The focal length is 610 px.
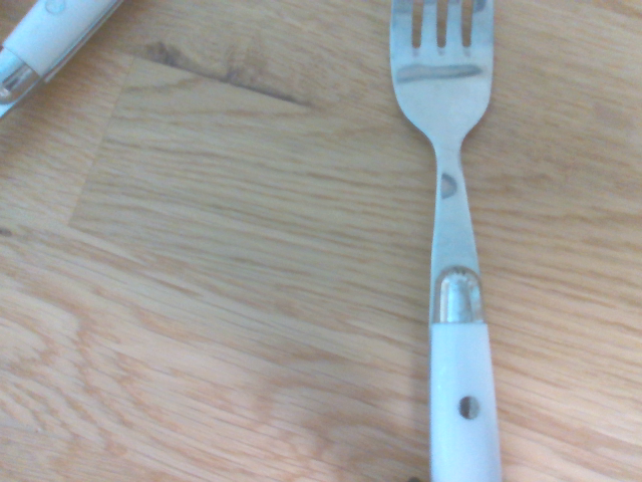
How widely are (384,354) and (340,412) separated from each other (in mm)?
18

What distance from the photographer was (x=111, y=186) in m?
0.161

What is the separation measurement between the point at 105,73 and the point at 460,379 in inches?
4.75

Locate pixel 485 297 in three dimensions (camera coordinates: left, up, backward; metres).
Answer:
(-0.041, -0.016, -0.152)

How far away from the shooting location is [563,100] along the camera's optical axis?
0.158 metres

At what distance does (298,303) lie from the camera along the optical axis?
6.09 inches

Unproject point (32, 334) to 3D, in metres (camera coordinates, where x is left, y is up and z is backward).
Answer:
(0.074, -0.025, -0.157)

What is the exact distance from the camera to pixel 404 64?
15.9 centimetres

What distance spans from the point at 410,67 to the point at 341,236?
1.87 inches

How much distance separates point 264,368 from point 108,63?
9.2cm

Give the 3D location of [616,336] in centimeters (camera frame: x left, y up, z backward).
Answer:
(-7.2, -2.5, -15.0)

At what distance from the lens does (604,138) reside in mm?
156

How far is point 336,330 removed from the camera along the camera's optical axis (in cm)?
15.3

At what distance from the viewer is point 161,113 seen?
16.3 centimetres

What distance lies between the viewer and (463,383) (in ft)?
0.440

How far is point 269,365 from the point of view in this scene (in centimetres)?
15.3

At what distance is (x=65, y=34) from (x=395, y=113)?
86mm

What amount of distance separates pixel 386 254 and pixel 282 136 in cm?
4.2
